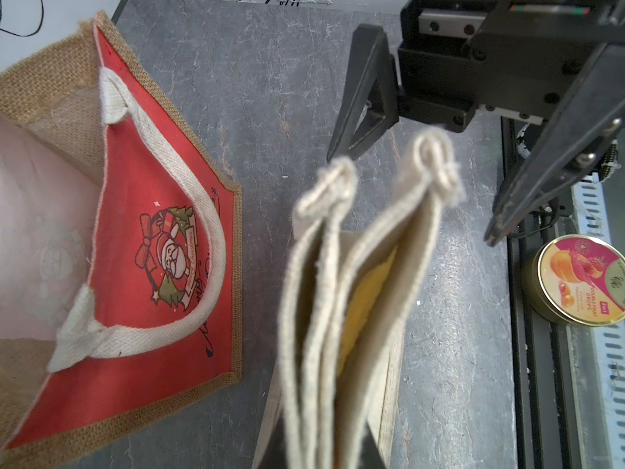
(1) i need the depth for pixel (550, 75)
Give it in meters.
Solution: 0.123 meters
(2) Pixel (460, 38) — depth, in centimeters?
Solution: 15.1 centimeters
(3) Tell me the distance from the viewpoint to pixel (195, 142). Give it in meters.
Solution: 0.310 meters
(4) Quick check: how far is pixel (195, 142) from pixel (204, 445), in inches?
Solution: 12.8 inches
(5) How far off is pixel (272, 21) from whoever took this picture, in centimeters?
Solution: 51.6 centimeters
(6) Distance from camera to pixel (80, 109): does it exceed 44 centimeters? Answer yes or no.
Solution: No
